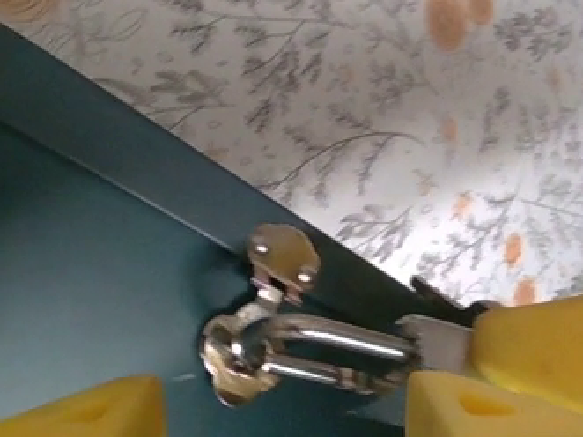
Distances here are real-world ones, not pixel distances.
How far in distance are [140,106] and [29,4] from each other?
57mm

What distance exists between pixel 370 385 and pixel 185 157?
6.4 cm

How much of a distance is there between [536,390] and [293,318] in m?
0.050

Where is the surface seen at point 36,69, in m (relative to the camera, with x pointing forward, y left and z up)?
(0.118, 0.045, 0.026)

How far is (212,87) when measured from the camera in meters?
0.296

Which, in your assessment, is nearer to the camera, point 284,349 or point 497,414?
point 497,414

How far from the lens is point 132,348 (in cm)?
13.8

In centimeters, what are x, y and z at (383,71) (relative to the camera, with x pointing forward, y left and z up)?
(37.1, -5.0, 8.1)

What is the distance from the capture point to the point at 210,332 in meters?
0.145

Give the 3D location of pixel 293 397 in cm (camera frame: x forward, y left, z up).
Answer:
(16.5, 0.0, -4.2)

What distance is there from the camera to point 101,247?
0.426ft

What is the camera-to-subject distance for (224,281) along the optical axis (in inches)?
5.75

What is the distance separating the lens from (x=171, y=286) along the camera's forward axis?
140 mm

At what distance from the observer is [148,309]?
0.453 feet

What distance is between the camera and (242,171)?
31.0 centimetres

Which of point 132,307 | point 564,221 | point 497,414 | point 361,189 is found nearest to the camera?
point 497,414

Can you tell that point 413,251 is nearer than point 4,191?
No

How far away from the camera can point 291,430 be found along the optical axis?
0.167m

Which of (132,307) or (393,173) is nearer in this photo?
(132,307)

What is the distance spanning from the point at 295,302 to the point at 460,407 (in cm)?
7.5

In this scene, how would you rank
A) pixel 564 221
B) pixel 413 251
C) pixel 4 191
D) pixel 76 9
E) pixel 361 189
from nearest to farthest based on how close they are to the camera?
pixel 4 191, pixel 76 9, pixel 361 189, pixel 413 251, pixel 564 221

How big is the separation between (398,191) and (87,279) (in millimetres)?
274

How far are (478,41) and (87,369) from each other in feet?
1.196
